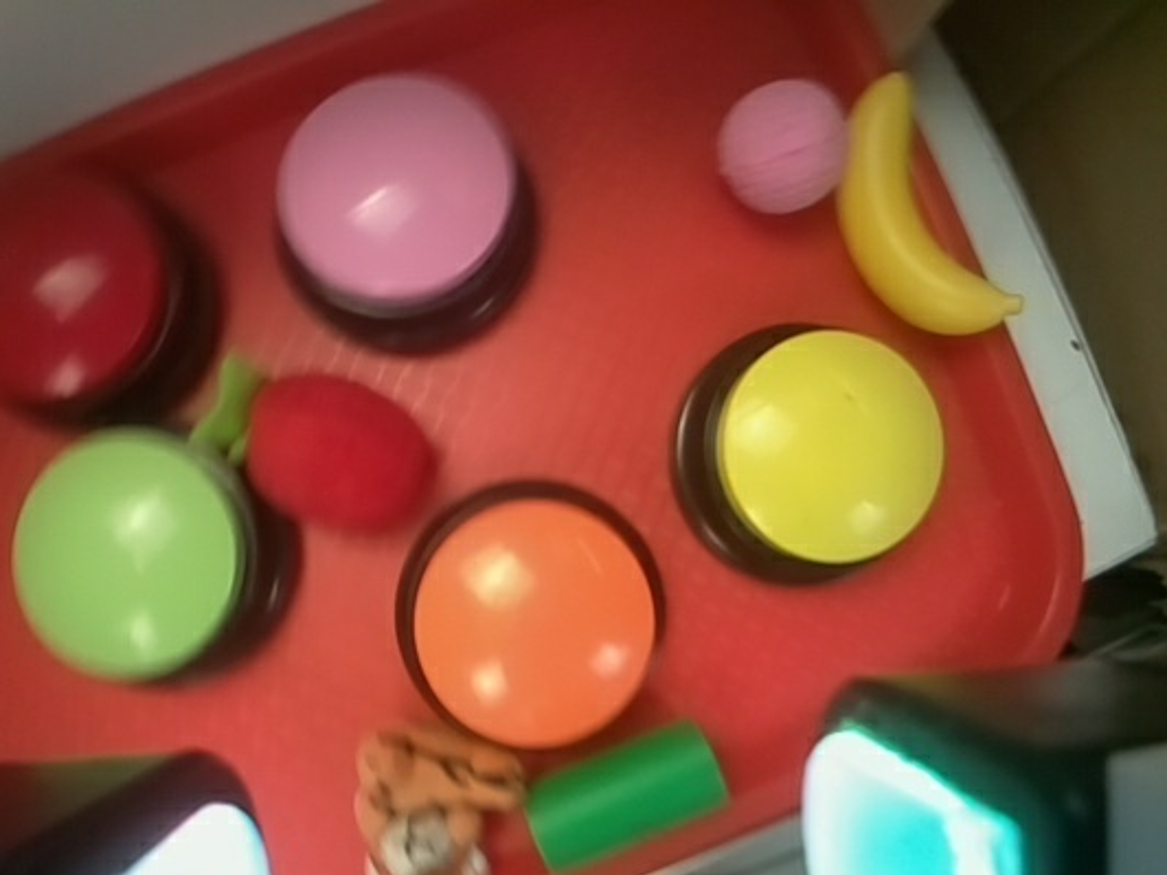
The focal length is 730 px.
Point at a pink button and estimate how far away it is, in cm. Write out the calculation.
Position in the image: (398, 191)
Edge pixels: (288, 244), (506, 142)
Size in the image = sqrt((506 - 288)^2 + (244 - 142)^2) = 241 px
Actual size: about 7.5 cm
Depth = focal length * actual size / size in the image = 730 * 7.5 / 241 = 22.7 cm
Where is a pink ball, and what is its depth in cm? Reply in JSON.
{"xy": [784, 148], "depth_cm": 22.5}
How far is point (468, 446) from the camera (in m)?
0.25
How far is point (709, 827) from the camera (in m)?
0.24
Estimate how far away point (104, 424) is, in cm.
23.7
